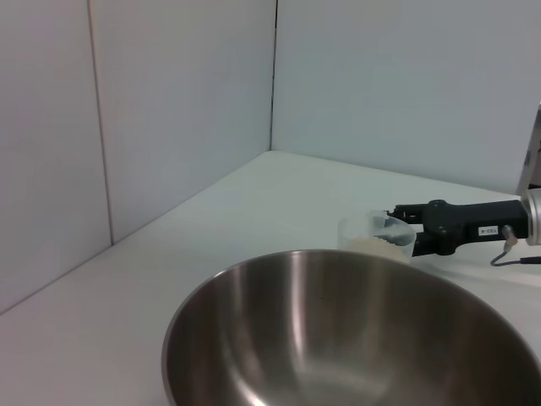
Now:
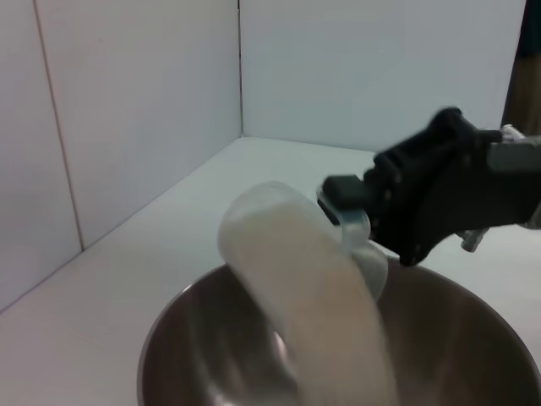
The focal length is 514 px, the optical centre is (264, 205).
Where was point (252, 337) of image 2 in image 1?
[272, 330]
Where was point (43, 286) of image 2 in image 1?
[75, 273]
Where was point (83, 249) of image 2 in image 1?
[112, 243]
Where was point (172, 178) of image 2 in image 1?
[202, 184]
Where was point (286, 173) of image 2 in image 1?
[311, 187]
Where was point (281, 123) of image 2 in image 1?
[310, 139]
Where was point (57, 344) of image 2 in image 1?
[86, 326]
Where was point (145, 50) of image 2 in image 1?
[187, 59]
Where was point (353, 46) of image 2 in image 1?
[385, 68]
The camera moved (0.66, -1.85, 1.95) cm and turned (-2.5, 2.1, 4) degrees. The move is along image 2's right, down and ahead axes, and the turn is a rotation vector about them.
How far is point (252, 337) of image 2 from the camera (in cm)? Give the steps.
Same point in image 1: (272, 330)
Lens distortion: small
Without the rotation = (272, 330) rotated by (2.5, -2.1, -4) degrees = (261, 306)
Shift in y = 306 − 337 = -31 px
Pixels from centre = 306 − 205 = 101 px
Depth = (focal length × move down − pixels from centre × move ahead) ÷ shift = (514 × (-1.85) − 101 × 1.95) ÷ (-31) = (-950.9 − 196.95) ÷ (-31) = -1147.85 ÷ (-31) = 37.0 cm
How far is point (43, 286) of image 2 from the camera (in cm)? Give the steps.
Same point in image 1: (75, 273)
Lens distortion: small
Without the rotation = (75, 273) rotated by (2.5, -2.1, -4) degrees = (59, 265)
Shift in y = 265 − 286 = -21 px
Pixels from centre = 265 − 205 = 60 px
Depth = (focal length × move down − pixels from centre × move ahead) ÷ shift = (514 × (-1.85) − 60 × 1.95) ÷ (-21) = (-950.9 − 117) ÷ (-21) = -1067.9 ÷ (-21) = 50.9 cm
